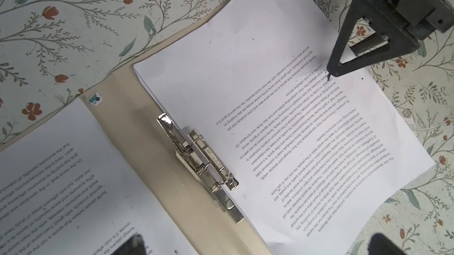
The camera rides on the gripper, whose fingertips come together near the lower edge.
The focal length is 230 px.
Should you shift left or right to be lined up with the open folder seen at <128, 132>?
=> left
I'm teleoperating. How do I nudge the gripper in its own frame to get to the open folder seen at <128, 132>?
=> left by 13.2 cm, down by 3.2 cm, forward by 14.7 cm
